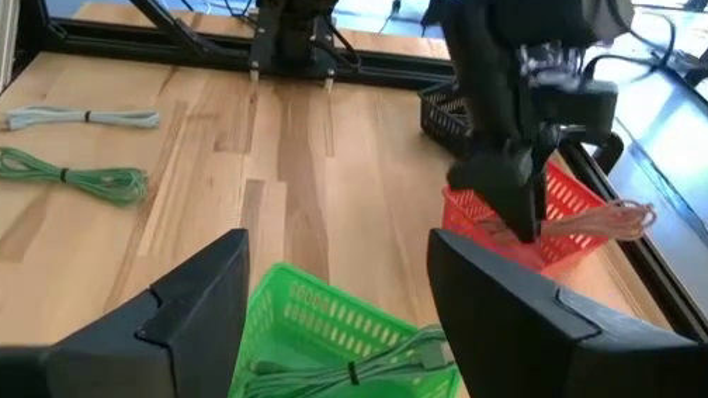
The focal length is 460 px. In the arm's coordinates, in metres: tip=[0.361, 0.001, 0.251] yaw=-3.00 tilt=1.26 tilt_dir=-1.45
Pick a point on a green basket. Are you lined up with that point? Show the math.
Green basket: pixel (313, 328)
Spot straight below the gripper: below the image
Error right in the image: about 0.021 m
Error up in the image: about 0.129 m
Image right, in the arm's axes = (cos(yaw), sin(yaw)) = (cos(-3.00), sin(-3.00)) = (-0.990, -0.141)
Image up, in the arm's axes = (-sin(yaw), cos(yaw)) = (0.141, -0.990)
Move = error right * image right + error up * image up = 0.021 * (-0.990, -0.141) + 0.129 * (0.141, -0.990) = (-0.003, -0.131) m
New position = tip + move = (0.361, 0.001) + (-0.003, -0.131) = (0.358, -0.130) m
Distance to move = sqrt((-0.003)^2 + (-0.131)^2) = 0.131 m
Lined up (within 0.02 m)? 0.131 >= 0.02, so no
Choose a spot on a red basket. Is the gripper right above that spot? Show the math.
Red basket: pixel (554, 253)
Spot straight below the gripper: below the image
Error right in the image: about 0.247 m
Error up in the image: about 0.210 m
Image right, in the arm's axes = (cos(yaw), sin(yaw)) = (cos(-3.00), sin(-3.00)) = (-0.990, -0.141)
Image up, in the arm's axes = (-sin(yaw), cos(yaw)) = (0.141, -0.990)
Move = error right * image right + error up * image up = 0.247 * (-0.990, -0.141) + 0.210 * (0.141, -0.990) = (-0.215, -0.243) m
New position = tip + move = (0.361, 0.001) + (-0.215, -0.243) = (0.146, -0.242) m
Distance to move = sqrt((-0.215)^2 + (-0.243)^2) = 0.324 m
Lined up (within 0.02 m)? 0.324 >= 0.02, so no
